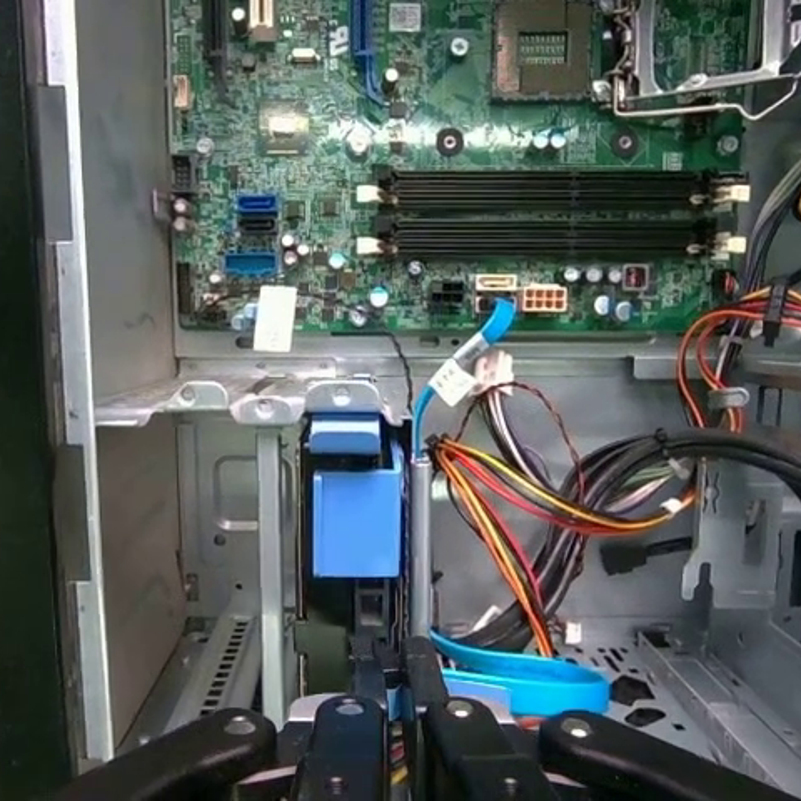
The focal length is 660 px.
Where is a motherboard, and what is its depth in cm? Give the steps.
Pixel: (418, 162)
Opposite edges: (174, 166), (738, 166)
Size in the image = 738 - 174 = 564 px
Real size ≈ 24.2 cm
Depth = focal length × real size / size in the image = 660 × 24.2 / 564 = 28.3 cm
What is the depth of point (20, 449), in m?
0.14
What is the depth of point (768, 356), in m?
0.26
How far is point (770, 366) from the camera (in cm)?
25.4
